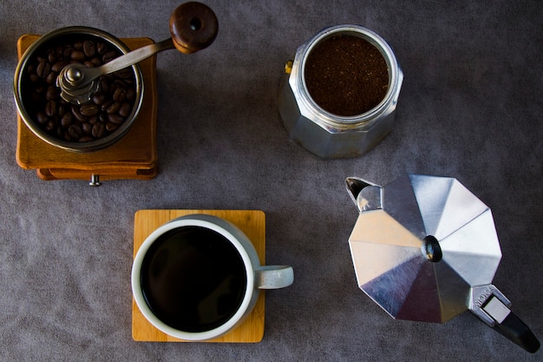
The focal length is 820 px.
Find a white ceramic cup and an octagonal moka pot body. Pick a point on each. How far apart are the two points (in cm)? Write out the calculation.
White ceramic cup: pixel (250, 265), depth: about 58.5 cm
Octagonal moka pot body: pixel (430, 253), depth: about 57.2 cm
Gap across the image: about 12.6 cm
Depth gap = 58.5 - 57.2 = 1.3 cm
Total distance = sqrt(gap across the image^2 + depth gap^2) = sqrt(12.6^2 + 1.3^2) = 12.7 cm
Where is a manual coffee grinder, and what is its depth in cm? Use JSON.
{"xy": [81, 90], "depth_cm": 55.3}
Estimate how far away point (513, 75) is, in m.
0.696
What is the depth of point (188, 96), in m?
0.680
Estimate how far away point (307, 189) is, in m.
0.677
